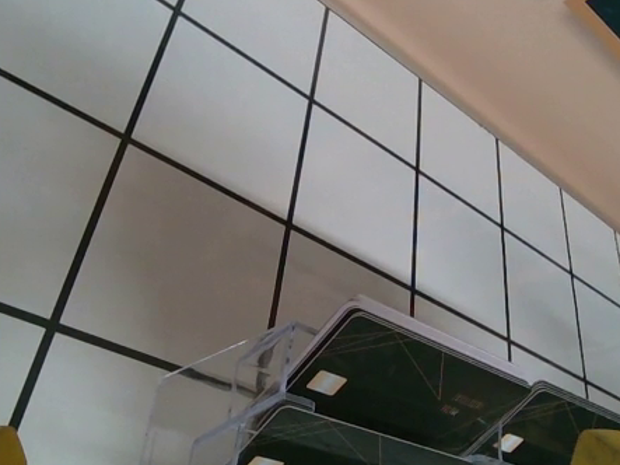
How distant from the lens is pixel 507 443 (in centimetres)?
21.8

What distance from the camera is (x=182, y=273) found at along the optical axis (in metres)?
0.261

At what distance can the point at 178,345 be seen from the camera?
0.246 m

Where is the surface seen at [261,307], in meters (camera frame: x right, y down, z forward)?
(-0.025, 0.038, 0.282)

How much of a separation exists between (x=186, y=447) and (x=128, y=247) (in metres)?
0.092

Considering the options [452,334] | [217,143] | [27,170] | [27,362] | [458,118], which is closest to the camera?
[27,362]

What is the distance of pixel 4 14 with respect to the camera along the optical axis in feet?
0.837

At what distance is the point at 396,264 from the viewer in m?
0.360

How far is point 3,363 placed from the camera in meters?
0.200

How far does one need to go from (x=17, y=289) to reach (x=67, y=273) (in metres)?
0.021

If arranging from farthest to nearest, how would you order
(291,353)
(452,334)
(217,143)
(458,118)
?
(458,118), (452,334), (217,143), (291,353)

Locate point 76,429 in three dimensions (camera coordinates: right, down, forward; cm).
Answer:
(-9.0, 7.6, 20.6)

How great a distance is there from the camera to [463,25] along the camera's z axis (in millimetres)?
467

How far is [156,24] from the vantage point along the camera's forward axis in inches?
12.25

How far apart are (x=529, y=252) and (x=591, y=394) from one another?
0.124 m

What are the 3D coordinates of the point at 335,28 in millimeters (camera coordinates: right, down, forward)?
(18, -151, 419)

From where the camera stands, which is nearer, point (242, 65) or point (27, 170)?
point (27, 170)

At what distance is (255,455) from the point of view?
0.168m

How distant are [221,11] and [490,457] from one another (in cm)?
29.1

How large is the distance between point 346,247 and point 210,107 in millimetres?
114

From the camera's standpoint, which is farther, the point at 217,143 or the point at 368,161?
the point at 368,161

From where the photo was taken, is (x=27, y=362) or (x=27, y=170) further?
(x=27, y=170)

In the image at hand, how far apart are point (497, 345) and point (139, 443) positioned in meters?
0.269
